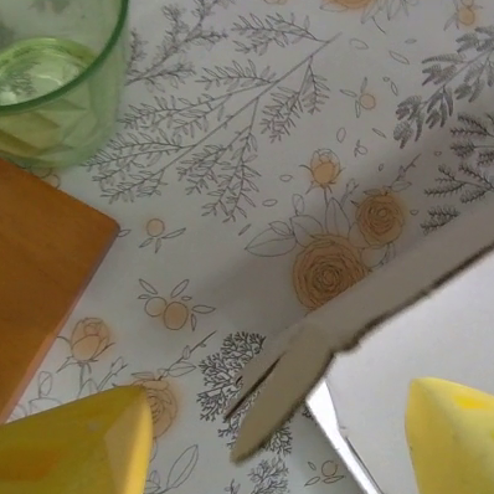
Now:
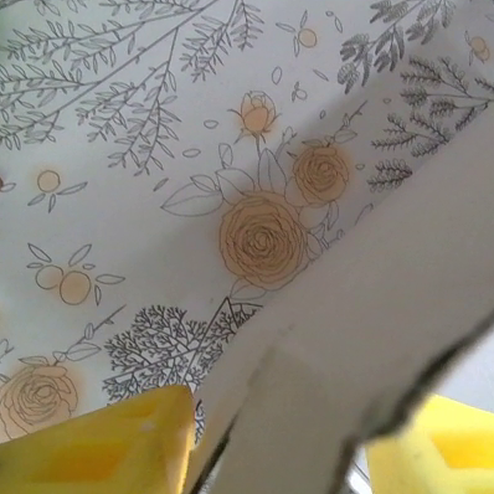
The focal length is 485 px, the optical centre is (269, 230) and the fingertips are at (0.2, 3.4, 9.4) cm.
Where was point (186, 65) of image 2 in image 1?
[265, 128]
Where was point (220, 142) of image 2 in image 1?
[293, 193]
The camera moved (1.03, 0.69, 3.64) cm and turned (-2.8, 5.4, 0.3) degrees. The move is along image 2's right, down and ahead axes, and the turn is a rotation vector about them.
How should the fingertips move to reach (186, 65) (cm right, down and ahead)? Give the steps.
Match in image 1: (265, 128)
Lens distortion: small
Corrected for the turn = (265, 128) rotated by (2.8, -5.4, -0.3) degrees = (218, 102)
Disparity in y = 102 - 65 = 37 px
Pixels from centre = 102 - 230 = -128 px
Depth = (focal length * move down - pixels from centre * move ahead) / disparity = (485 * 0.69 - (-128) * 3.64) / 37 = (334.65 - (-465.92)) / 37 = 800.57 / 37 = 21.6 cm
Right of the camera = (x - centre x) * depth / focal length = (186 - 269) * 21.6 / 485 = -3.7 cm
Down from the camera = (y - centre y) * depth / focal length = (65 - 230) * 21.6 / 485 = -7.3 cm
Offset = (right, down, depth) - fingertips = (-3.7, -7.3, 21.6) - (0.2, 3.4, 9.4) = (-3.9, -10.7, 12.2) cm
Between the fingers? no
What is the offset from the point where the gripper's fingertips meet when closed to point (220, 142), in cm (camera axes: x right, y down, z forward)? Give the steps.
Match in image 1: (293, 193)
Lens distortion: small
Corrected for the turn = (293, 193) rotated by (2.8, -5.4, -0.3) degrees = (247, 169)
Disparity in x = 247 - 220 = 27 px
Pixels from centre = 247 - 269 = -22 px
Depth = (focal length * move right - pixels from centre * move ahead) / disparity = (485 * 1.03 - (-22) * 3.64) / 27 = (499.55 - (-80.08)) / 27 = 579.63 / 27 = 21.5 cm
Right of the camera = (x - centre x) * depth / focal length = (220 - 269) * 21.5 / 485 = -2.2 cm
Down from the camera = (y - centre y) * depth / focal length = (142 - 230) * 21.5 / 485 = -3.9 cm
Offset = (right, down, depth) - fingertips = (-2.2, -3.9, 21.5) - (0.2, 3.4, 9.4) = (-2.4, -7.3, 12.1) cm
Between the fingers? no
